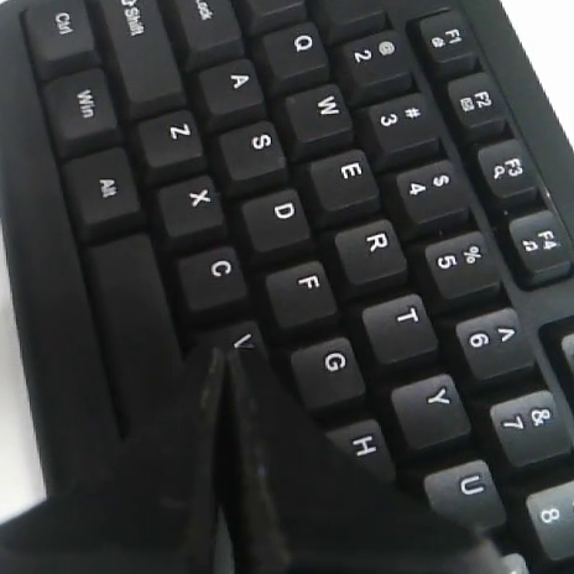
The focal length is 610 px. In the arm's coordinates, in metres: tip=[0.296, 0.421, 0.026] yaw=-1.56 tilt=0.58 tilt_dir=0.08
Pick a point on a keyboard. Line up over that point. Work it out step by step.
Keyboard: at (323, 175)
Spot straight below the gripper: (225, 418)
Error right in the picture ≈ 0.024 m
Error up in the picture ≈ 0.059 m
Picture right, in the arm's axes = (cos(yaw), sin(yaw)) = (cos(-1.56), sin(-1.56)) = (0.011, -1.000)
Picture up, in the arm's axes = (-sin(yaw), cos(yaw)) = (1.000, 0.011)
Move = error right × picture right + error up × picture up = 0.024 × (0.011, -1.000) + 0.059 × (1.000, 0.011) = (0.059, -0.023) m
Goal = tip + move = (0.296, 0.421) + (0.059, -0.023) = (0.355, 0.398) m
Length of the move = √(0.059² + (-0.023)²) = 0.063 m
Lined up before the move (within 0.02 m)? 0.063 ≥ 0.02, so no
